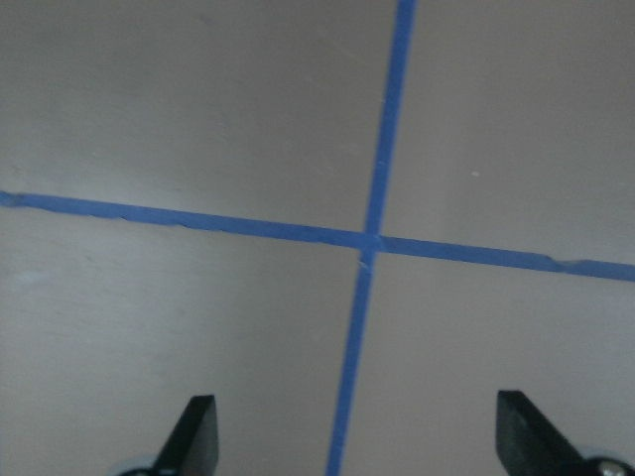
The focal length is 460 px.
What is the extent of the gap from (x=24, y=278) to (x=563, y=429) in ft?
1.179

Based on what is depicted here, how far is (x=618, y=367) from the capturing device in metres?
0.286

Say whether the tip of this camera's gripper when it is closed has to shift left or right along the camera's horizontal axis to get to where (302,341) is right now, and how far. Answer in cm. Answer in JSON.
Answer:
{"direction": "left", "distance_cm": 2.3}

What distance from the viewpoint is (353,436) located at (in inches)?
12.02

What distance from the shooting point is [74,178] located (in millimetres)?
278

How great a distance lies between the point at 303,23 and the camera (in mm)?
253

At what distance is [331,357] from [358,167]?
0.398 feet

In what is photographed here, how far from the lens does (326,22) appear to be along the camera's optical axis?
9.93 inches

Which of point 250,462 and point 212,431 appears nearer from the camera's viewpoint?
point 212,431

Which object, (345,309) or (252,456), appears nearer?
(345,309)

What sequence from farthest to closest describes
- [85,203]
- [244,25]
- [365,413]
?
1. [365,413]
2. [85,203]
3. [244,25]

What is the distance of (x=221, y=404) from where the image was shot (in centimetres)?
30.5

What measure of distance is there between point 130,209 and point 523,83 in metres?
0.238

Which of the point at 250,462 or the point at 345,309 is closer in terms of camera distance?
the point at 345,309

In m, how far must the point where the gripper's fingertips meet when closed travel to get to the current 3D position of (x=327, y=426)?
0.160

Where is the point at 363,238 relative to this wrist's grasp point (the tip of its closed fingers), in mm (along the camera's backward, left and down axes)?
(-116, -15, -57)

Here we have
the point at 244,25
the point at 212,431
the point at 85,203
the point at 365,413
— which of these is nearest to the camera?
the point at 212,431

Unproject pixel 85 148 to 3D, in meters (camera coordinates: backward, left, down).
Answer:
(-0.274, 0.139, -0.053)

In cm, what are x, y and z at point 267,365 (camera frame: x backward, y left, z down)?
(-29.8, 3.4, 8.2)

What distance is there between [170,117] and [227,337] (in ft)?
0.457

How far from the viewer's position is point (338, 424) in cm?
30.4

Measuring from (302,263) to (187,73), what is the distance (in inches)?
5.04

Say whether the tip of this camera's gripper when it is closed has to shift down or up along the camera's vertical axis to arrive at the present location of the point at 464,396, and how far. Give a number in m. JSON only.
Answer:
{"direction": "down", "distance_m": 0.044}

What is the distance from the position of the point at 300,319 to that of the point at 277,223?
6.3cm

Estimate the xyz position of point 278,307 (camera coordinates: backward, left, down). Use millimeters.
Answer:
(-289, 26, 44)

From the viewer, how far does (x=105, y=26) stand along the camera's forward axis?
0.848 ft

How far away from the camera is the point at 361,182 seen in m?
0.270
